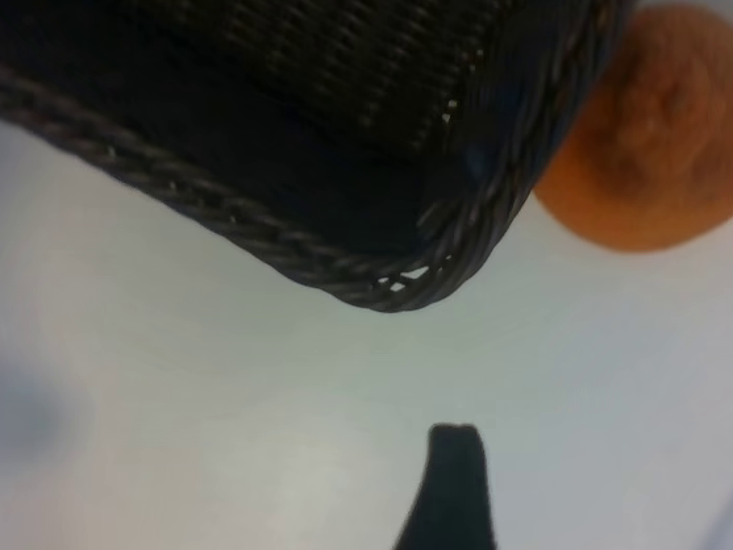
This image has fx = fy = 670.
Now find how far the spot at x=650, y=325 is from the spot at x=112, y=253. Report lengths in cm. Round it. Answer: Approximately 23 centimetres
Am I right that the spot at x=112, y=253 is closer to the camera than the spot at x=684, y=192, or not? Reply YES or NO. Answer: NO
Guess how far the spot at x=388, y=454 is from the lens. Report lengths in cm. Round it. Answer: Approximately 28 centimetres
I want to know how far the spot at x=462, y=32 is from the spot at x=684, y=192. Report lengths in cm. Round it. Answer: Approximately 10 centimetres
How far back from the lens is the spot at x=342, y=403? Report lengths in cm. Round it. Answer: Approximately 28 centimetres
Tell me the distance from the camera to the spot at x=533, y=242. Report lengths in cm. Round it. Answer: Approximately 28 centimetres
